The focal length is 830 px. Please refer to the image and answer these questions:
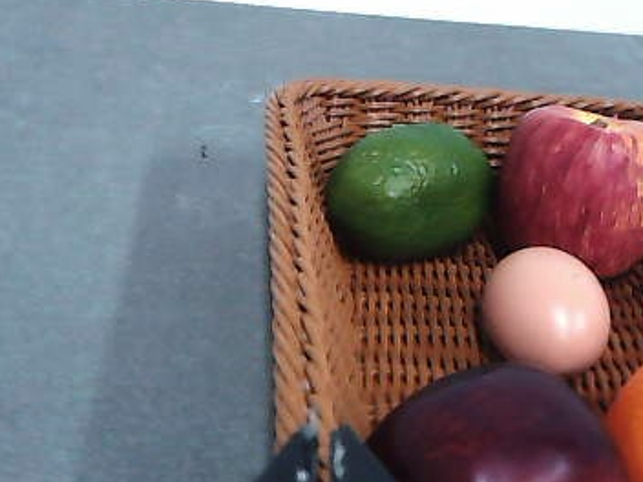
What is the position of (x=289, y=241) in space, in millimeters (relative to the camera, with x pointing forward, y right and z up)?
(277, -11, 0)

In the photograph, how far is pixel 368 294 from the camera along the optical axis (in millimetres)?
344

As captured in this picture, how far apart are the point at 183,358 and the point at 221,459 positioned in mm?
53

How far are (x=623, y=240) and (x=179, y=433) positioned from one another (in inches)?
7.57

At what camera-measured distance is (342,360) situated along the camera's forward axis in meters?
0.261

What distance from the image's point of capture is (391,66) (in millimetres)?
624

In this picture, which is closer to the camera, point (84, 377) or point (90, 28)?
point (84, 377)

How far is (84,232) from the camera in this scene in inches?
15.22

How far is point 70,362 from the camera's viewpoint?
0.310m

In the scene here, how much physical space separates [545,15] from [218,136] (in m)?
0.378

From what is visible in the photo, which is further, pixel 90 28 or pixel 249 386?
pixel 90 28

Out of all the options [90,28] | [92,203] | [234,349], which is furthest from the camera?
[90,28]

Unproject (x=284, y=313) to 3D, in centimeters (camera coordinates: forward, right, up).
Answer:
(24.2, -1.1, -2.1)

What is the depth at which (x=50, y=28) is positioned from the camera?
2.026 ft

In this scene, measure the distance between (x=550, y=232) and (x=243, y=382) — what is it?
140 mm

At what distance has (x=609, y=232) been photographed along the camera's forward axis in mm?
336

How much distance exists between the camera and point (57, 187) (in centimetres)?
41.9

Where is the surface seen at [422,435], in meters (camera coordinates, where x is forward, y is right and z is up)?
(0.203, 0.025, -0.048)

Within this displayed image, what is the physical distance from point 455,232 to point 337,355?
12.3 centimetres

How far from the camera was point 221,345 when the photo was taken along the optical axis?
0.326 m

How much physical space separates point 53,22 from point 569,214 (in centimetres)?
44.5

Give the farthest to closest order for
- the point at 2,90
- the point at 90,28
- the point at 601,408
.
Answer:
the point at 90,28
the point at 2,90
the point at 601,408

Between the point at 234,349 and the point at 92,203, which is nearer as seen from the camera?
the point at 234,349
